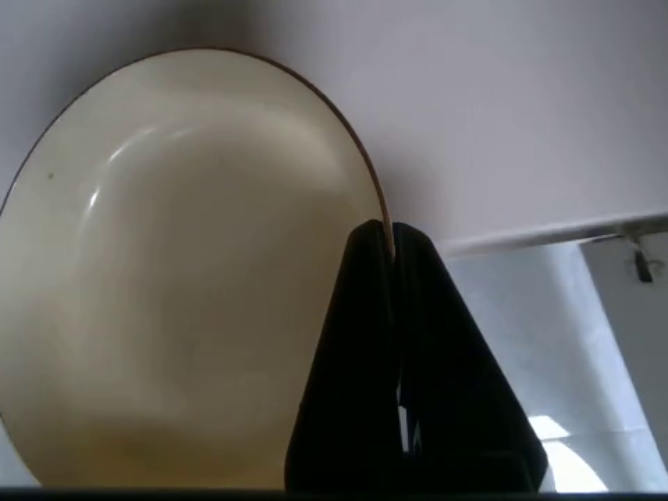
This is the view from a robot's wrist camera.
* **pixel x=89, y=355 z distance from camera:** 173 mm
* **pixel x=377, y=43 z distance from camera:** 204 mm
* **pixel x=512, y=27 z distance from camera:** 193 mm
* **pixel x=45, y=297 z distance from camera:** 171 mm
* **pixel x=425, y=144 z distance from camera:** 198 mm
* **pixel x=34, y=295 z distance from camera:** 169 mm
